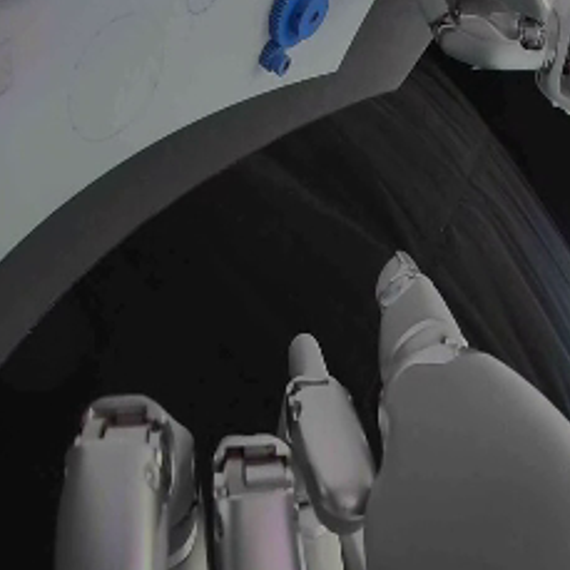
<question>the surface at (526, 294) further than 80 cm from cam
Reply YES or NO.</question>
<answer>YES</answer>
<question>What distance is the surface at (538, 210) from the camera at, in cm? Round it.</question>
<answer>Approximately 206 cm</answer>
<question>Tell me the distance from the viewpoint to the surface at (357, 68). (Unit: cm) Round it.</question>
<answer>Approximately 48 cm</answer>
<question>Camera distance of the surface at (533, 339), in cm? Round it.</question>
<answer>Approximately 106 cm</answer>
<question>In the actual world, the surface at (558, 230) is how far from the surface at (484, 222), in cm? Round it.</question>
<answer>Approximately 179 cm</answer>
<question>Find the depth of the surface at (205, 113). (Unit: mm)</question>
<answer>Approximately 274 mm</answer>
